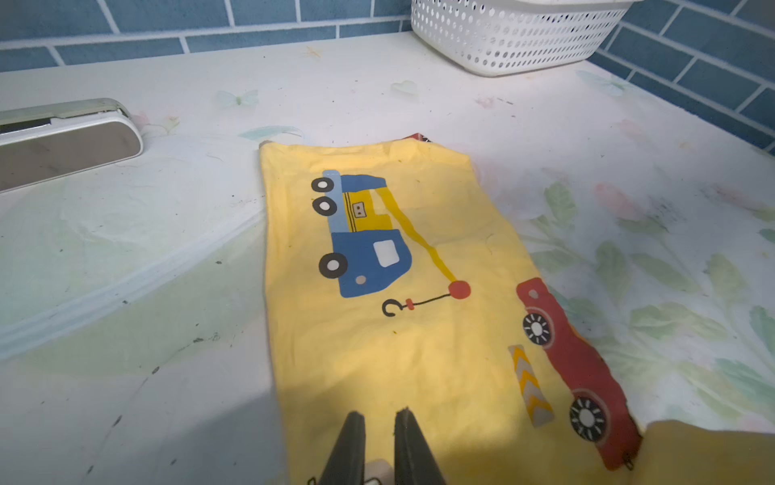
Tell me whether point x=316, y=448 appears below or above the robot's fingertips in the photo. In the photo, point x=316, y=448 is below the robot's fingertips.
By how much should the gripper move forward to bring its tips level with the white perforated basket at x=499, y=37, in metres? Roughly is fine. The white perforated basket at x=499, y=37: 0.35 m.
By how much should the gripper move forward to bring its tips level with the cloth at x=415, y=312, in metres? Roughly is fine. The cloth at x=415, y=312: 0.07 m.
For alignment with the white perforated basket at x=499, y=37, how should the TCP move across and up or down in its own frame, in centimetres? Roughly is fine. The gripper should go 15 cm to the right and 16 cm up.
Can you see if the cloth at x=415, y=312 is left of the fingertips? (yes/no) No.
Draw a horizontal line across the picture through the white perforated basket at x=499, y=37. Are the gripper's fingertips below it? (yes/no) Yes.
